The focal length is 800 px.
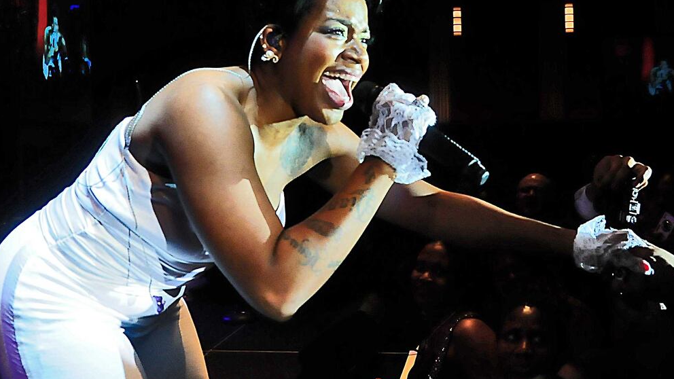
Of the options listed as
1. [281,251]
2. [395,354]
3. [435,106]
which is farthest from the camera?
[435,106]

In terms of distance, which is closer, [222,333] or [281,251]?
[281,251]

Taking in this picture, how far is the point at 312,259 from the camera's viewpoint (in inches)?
51.0

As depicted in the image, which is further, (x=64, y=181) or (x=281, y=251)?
(x=64, y=181)

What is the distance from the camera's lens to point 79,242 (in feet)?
4.94

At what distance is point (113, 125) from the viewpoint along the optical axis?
7403 millimetres

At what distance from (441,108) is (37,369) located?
11509 mm

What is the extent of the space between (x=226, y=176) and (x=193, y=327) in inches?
24.5

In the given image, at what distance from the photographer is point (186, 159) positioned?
4.32 ft

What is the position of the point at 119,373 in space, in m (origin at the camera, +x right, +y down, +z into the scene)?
(-0.39, 0.33, 1.46)

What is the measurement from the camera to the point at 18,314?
144cm

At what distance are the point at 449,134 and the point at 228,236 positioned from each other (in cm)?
524

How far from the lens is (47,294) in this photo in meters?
1.46

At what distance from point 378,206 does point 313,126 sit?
0.39 meters

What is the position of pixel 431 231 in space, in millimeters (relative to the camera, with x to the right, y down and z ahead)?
(215, 95, 1817)

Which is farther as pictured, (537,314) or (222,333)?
(222,333)

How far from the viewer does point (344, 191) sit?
1.40 meters

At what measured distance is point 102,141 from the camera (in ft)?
25.5

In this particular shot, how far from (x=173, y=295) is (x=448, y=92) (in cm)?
1139

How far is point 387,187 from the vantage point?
141cm

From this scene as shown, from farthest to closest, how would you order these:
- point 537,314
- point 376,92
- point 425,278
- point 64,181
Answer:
1. point 64,181
2. point 425,278
3. point 537,314
4. point 376,92

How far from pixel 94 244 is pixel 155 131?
0.27 meters

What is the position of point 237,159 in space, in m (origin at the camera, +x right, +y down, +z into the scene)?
(-0.16, -0.05, 1.32)
